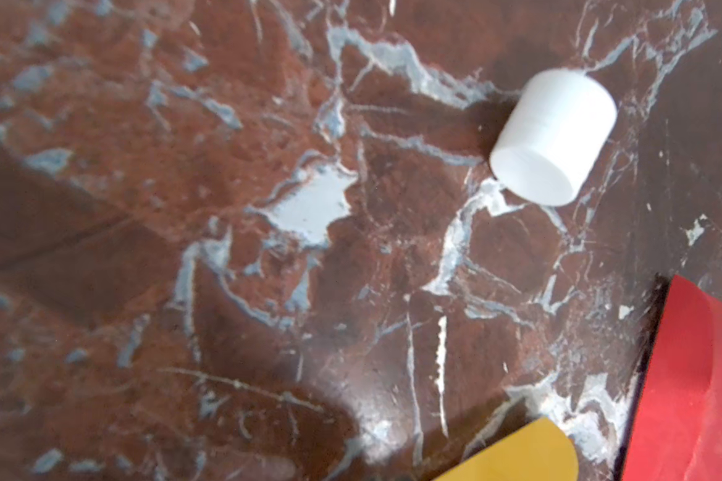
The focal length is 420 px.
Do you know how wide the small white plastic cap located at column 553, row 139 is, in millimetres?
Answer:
23 millimetres
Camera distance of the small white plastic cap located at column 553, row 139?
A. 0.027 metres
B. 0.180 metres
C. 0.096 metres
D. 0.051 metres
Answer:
C
